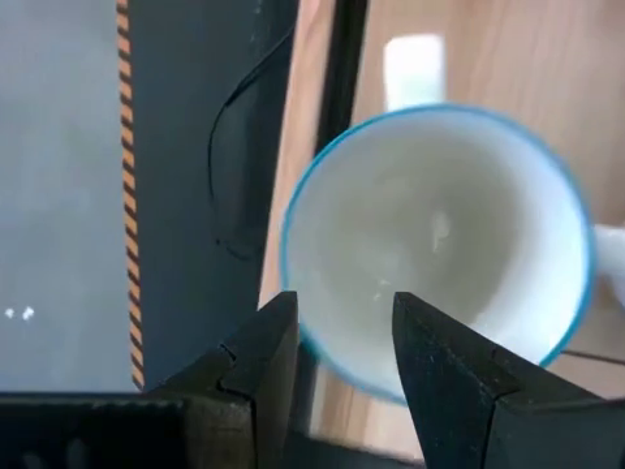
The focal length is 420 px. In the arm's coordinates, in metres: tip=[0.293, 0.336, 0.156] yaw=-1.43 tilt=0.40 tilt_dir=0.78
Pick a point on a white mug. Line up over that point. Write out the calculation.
White mug: pixel (383, 219)
Spot straight below the gripper: (361, 299)
Error right in the picture: about 0.005 m
Error up in the picture: about 0.024 m
Picture right, in the arm's axes = (cos(yaw), sin(yaw)) = (cos(-1.43), sin(-1.43)) = (0.140, -0.990)
Picture up, in the arm's axes = (-sin(yaw), cos(yaw)) = (0.990, 0.140)
Move = error right * picture right + error up * picture up = 0.005 * (0.140, -0.990) + 0.024 * (0.990, 0.140) = (0.024, -0.002) m
Target = tip + move = (0.293, 0.336) + (0.024, -0.002) = (0.317, 0.334) m
Distance to move = sqrt(0.024^2 + (-0.002)^2) = 0.024 m
Lined up to begin with (within 0.02 m)? 0.024 >= 0.02, so no
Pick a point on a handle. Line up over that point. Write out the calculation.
Handle: pixel (416, 63)
Spot straight below the gripper: (361, 299)
Error right in the picture: about 0.015 m
Error up in the picture: about 0.071 m
Picture right, in the arm's axes = (cos(yaw), sin(yaw)) = (cos(-1.43), sin(-1.43)) = (0.140, -0.990)
Picture up, in the arm's axes = (-sin(yaw), cos(yaw)) = (0.990, 0.140)
Move = error right * picture right + error up * picture up = 0.015 * (0.140, -0.990) + 0.071 * (0.990, 0.140) = (0.072, -0.005) m
Target = tip + move = (0.293, 0.336) + (0.072, -0.005) = (0.365, 0.331) m
Distance to move = sqrt(0.072^2 + (-0.005)^2) = 0.072 m
Lined up to begin with (within 0.02 m)? 0.072 >= 0.02, so no
